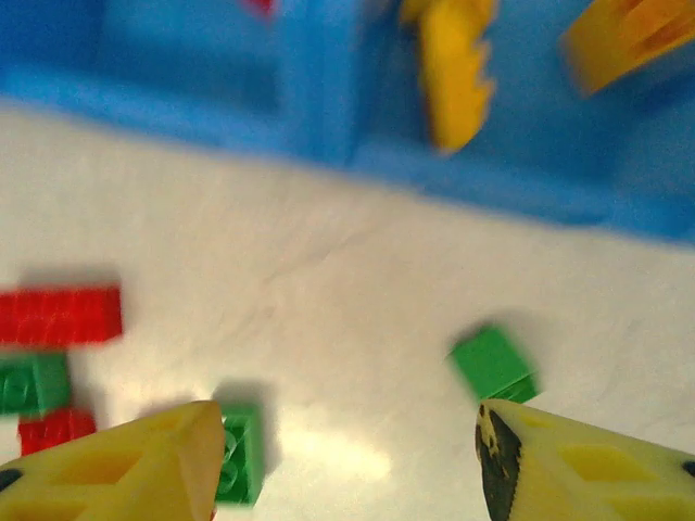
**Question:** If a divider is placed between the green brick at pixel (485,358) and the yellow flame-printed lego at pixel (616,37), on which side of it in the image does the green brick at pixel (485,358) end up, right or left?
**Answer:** left

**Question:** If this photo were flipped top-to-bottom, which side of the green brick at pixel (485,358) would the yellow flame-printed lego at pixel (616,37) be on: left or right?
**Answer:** right

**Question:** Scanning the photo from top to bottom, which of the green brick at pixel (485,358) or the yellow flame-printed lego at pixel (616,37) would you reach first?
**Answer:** the yellow flame-printed lego

